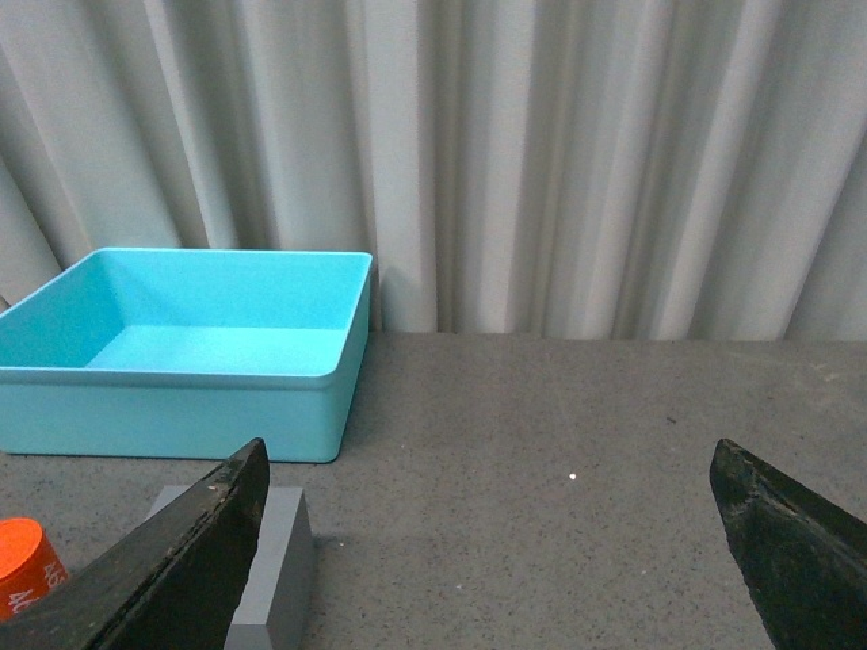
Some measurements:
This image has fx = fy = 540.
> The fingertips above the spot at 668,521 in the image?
Yes
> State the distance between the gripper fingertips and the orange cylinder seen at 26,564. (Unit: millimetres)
316 millimetres
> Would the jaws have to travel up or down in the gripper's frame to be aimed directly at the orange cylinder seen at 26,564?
Down
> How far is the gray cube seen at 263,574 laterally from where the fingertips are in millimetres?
100 millimetres left
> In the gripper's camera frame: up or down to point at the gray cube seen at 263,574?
Down
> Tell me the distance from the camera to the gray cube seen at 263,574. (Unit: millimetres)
288 millimetres
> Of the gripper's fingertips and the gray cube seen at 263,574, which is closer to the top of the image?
The gripper's fingertips
